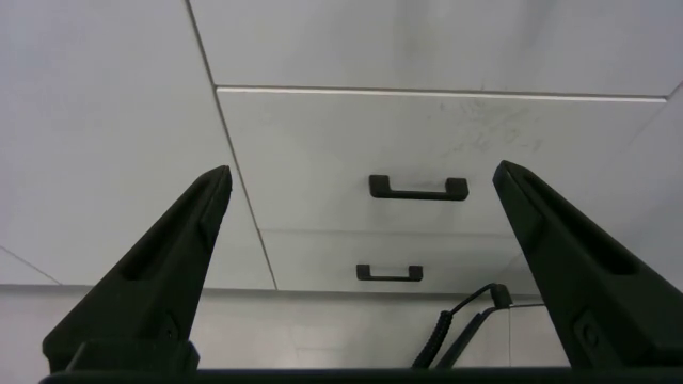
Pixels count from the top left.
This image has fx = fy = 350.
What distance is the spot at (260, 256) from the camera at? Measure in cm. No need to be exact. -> 50 cm
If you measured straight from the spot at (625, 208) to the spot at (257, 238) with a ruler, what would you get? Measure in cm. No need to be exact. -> 44 cm
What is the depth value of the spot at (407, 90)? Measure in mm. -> 279 mm
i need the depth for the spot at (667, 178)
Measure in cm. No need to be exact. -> 36 cm
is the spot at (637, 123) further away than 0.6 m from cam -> no
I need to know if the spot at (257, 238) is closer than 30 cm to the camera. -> no
